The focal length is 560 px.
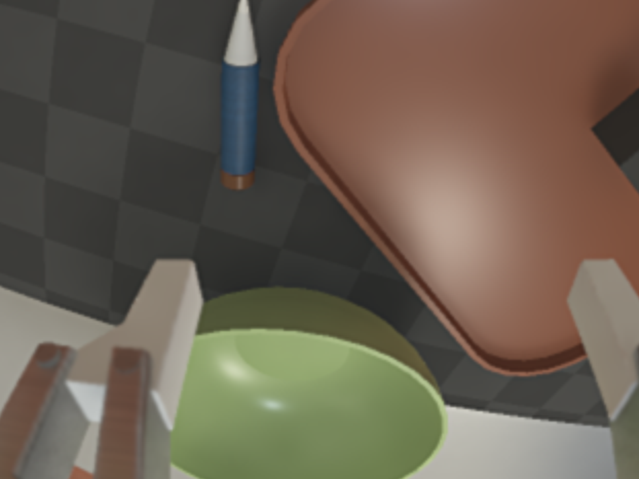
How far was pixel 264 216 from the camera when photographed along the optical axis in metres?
0.294

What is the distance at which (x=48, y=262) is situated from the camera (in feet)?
1.069

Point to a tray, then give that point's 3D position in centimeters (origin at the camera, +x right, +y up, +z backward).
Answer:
[533,58], at (9.6, 8.1, -22.8)

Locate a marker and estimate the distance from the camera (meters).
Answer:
(239, 103), 0.235 meters

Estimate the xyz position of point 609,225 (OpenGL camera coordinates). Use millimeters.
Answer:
(163, 6, -284)

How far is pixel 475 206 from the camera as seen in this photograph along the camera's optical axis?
0.920 feet

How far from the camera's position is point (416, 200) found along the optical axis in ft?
0.917

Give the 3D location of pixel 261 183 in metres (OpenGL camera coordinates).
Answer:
(-0.029, 0.028, -0.281)

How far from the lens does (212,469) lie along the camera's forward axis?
355 millimetres

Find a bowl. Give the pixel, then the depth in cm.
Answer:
[303, 399], 38.3 cm

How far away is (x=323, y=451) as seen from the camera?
375 mm

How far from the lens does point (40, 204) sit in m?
0.297

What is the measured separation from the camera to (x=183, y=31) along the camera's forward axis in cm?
23.2
